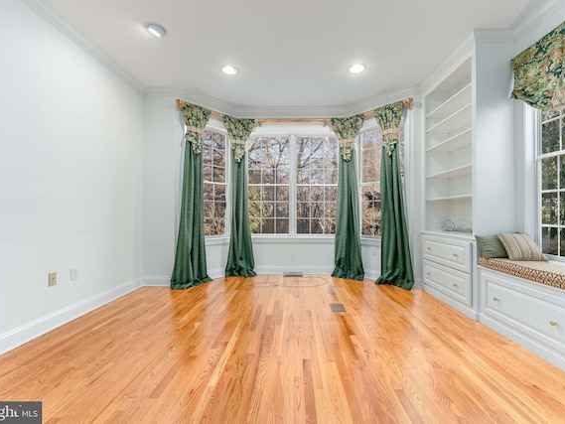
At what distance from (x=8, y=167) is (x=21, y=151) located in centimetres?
16

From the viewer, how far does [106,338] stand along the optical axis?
218 cm

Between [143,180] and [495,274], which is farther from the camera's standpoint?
[143,180]

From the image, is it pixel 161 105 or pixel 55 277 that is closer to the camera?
pixel 55 277

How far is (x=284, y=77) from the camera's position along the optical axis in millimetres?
3381

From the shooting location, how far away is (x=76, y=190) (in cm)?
265

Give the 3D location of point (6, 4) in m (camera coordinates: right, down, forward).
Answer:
(-1.90, -1.43, 2.01)

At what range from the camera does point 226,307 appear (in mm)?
2863

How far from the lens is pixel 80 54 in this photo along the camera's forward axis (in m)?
2.69

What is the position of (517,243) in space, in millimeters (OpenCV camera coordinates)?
(1983, 267, 2310)

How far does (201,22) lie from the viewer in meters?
2.48

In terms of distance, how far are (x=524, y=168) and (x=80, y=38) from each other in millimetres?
4193

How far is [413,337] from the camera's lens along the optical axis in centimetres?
213

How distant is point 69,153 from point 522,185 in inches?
161

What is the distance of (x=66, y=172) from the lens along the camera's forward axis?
2.52 m

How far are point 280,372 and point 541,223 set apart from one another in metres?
2.51

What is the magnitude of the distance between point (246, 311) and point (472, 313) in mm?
2075

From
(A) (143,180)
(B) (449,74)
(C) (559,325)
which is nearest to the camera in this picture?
(C) (559,325)

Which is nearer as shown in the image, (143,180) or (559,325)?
(559,325)

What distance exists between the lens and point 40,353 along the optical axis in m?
1.96

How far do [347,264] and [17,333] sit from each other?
3.51 metres

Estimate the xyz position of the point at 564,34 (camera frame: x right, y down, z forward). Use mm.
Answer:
(2086, -1314, 2017)

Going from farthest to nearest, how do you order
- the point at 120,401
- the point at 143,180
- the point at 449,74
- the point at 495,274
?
the point at 143,180 → the point at 449,74 → the point at 495,274 → the point at 120,401
